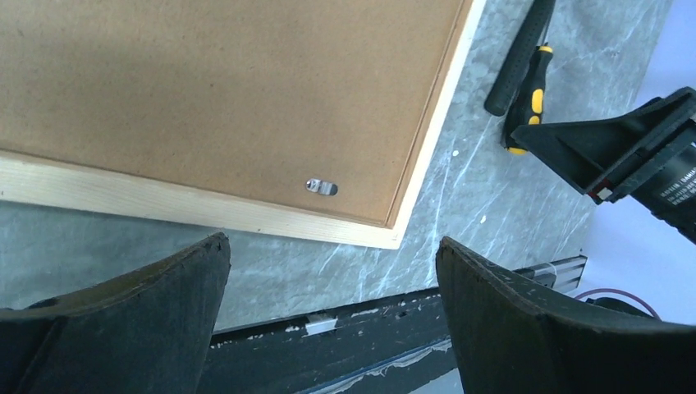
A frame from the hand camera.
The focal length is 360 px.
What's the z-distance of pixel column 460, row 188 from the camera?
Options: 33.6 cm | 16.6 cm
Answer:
33.6 cm
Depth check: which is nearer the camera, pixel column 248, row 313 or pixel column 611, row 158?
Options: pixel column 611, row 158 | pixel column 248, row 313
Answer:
pixel column 248, row 313
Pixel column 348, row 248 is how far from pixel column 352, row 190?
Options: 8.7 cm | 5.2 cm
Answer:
5.2 cm
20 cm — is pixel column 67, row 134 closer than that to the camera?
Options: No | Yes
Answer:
Yes
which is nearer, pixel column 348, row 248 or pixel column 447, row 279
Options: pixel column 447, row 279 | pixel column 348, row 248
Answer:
pixel column 447, row 279
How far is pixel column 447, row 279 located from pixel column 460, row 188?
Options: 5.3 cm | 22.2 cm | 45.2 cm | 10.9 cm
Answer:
22.2 cm
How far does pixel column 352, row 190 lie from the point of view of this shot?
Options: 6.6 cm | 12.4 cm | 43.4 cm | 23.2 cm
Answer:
23.2 cm
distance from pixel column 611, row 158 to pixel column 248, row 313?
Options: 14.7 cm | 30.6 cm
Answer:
30.6 cm
